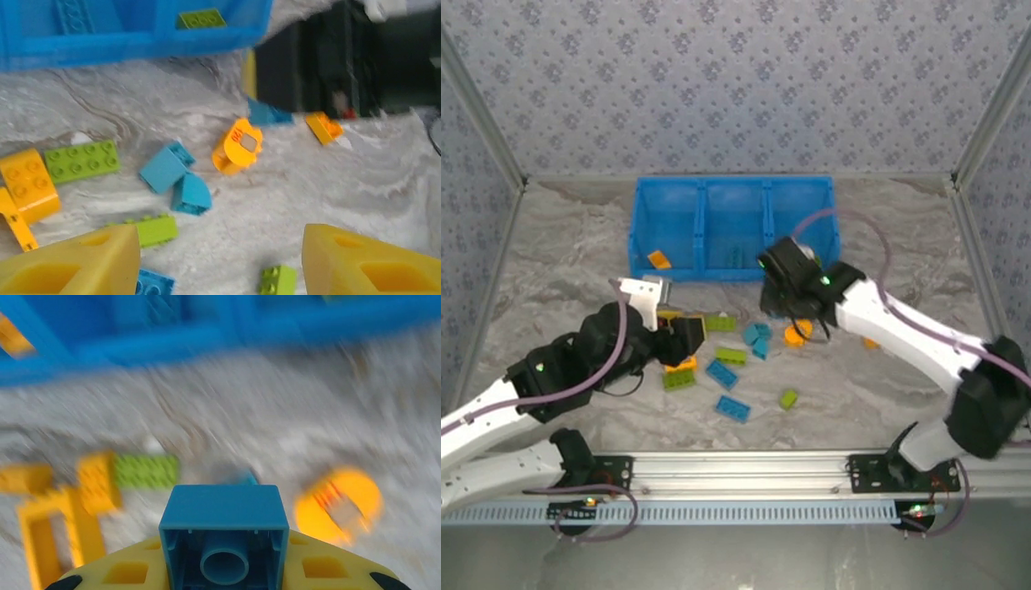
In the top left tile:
Input: Gripper frame: the small lime brick at x=278, y=283's up/down offset from the tool axis, in m?
Output: Down: 0.222 m.
Input: How far from the camera would you say the flat blue brick at x=152, y=293 is, in m?
Output: 0.296 m.
Input: Is the small lime brick at x=278, y=283 leftward or rightward of the gripper?
Output: Right.
Input: left or right to line up w/ the blue plate at x=72, y=11?
Output: Left.
